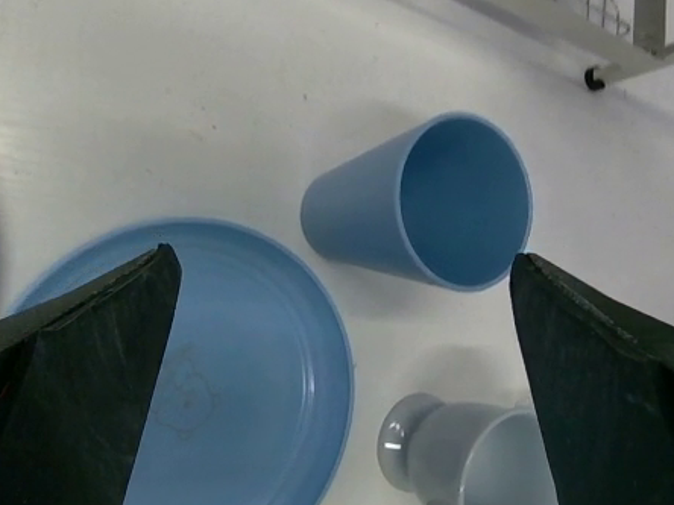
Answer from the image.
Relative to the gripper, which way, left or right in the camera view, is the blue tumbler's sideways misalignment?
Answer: right
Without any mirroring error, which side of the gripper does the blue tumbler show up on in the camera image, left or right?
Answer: right
